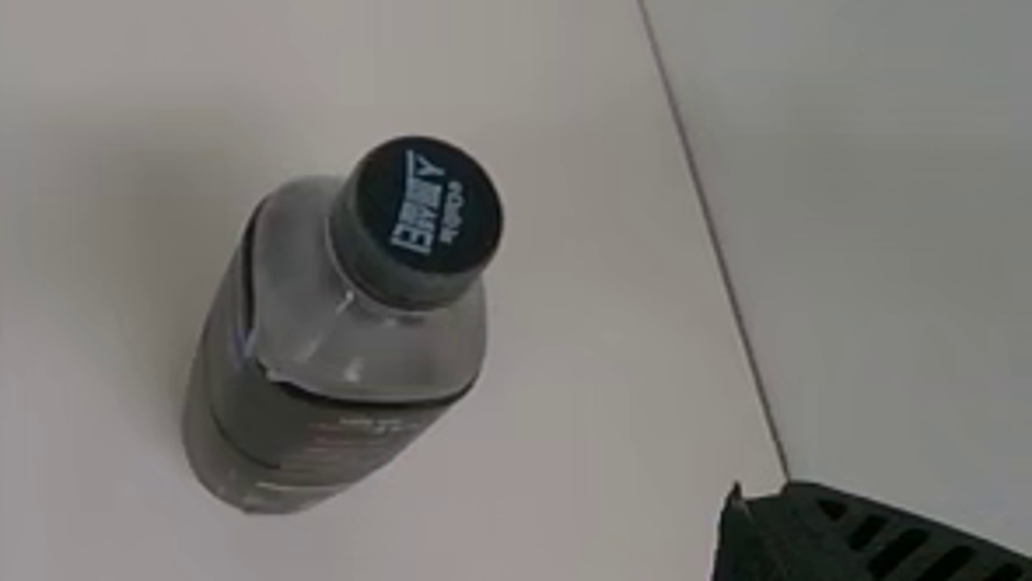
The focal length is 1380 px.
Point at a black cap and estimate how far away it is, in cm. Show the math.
Pixel: (421, 211)
Endpoints: (371, 291), (464, 151)
Span in pixels = √((464 - 371)² + (291 - 151)²) = 168 px
Actual span ≈ 4.3 cm
Distance = focal length × actual span / span in pixels = 1380 × 4.3 / 168 = 35.3 cm
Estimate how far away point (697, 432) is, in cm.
53.2
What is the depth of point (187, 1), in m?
0.53
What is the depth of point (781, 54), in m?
0.52
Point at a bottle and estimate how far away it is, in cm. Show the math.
Pixel: (344, 337)
Endpoints: (224, 283), (477, 375)
Span in pixels = √((477 - 224)² + (375 - 283)²) = 269 px
Actual span ≈ 7.4 cm
Distance = focal length × actual span / span in pixels = 1380 × 7.4 / 269 = 38.0 cm
